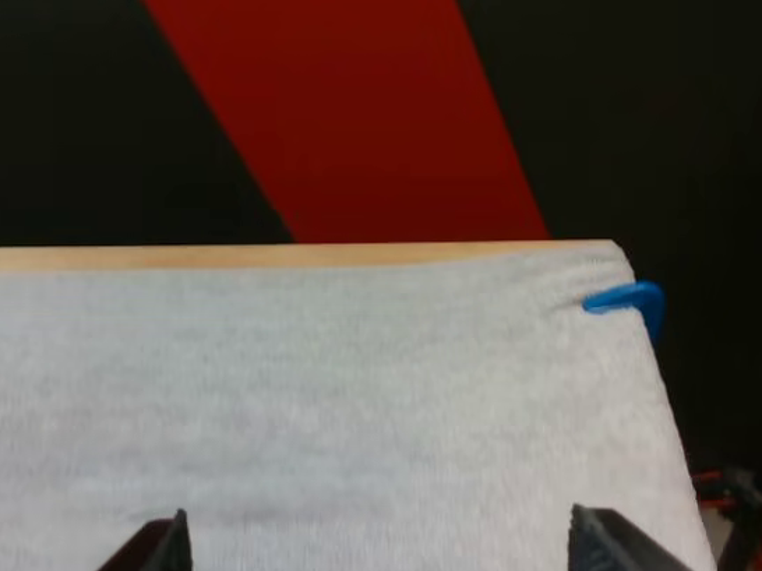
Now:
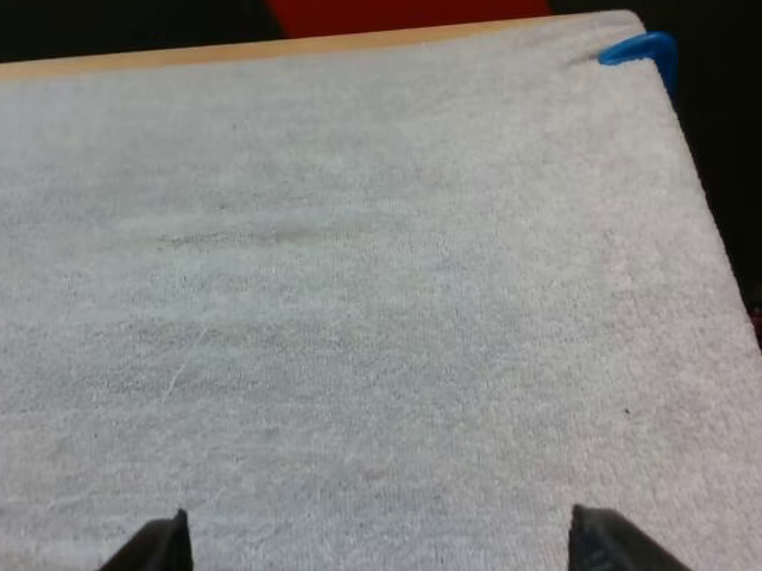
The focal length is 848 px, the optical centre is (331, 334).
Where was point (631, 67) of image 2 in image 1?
[616, 319]
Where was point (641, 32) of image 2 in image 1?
[628, 279]
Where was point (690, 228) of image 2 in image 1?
[683, 547]
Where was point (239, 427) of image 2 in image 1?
out of view
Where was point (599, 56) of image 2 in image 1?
[583, 302]
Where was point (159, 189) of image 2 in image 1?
[121, 439]
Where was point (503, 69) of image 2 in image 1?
[485, 308]
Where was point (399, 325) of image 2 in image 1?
out of view
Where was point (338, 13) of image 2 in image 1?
[315, 174]
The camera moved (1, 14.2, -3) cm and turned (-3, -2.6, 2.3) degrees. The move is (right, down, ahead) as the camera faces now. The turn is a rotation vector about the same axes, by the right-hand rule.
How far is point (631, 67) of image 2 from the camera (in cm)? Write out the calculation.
Same point in image 1: (616, 319)
Lens distortion: small
With the camera's turn undone = (616, 319) rotated by (3, 2.6, -2.3) degrees = (659, 261)
Disparity in y = 261 - 67 = 194 px
Pixels from centre = 261 - 334 = -73 px
Depth = (focal length * move down - pixels from centre * move ahead) / disparity = (848 * 14.2 - (-73) * (-3)) / 194 = (12041.6 - 219) / 194 = 11822.6 / 194 = 60.9 cm
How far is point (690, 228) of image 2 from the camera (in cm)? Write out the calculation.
Same point in image 1: (683, 547)
Lens distortion: small
With the camera's turn undone = (683, 547) rotated by (3, 2.6, -2.3) degrees = (732, 489)
Disparity in y = 489 - 228 = 261 px
Pixels from centre = 489 - 334 = 155 px
Depth = (focal length * move down - pixels from centre * move ahead) / disparity = (848 * 14.2 - 155 * (-3)) / 261 = (12041.6 - (-465)) / 261 = 12506.6 / 261 = 47.9 cm
